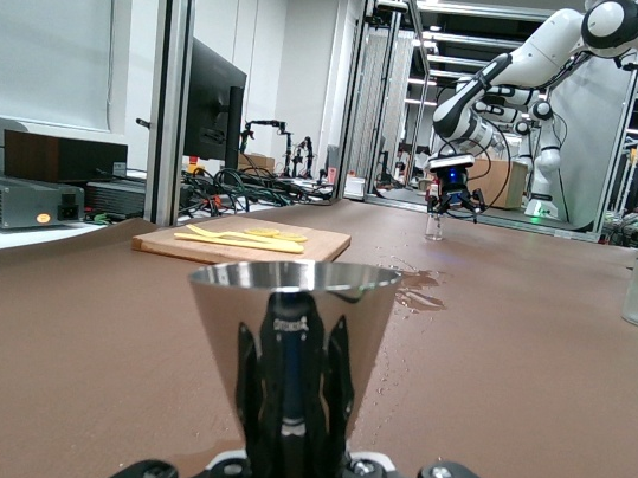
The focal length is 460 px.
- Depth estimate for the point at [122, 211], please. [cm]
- 78.5 cm or so.
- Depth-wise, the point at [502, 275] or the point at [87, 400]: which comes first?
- the point at [87, 400]
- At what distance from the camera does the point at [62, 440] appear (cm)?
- Close to 21.7 cm.
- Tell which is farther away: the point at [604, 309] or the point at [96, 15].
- The point at [96, 15] sits farther back.
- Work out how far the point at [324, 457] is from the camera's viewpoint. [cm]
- 9.4 cm, roughly.
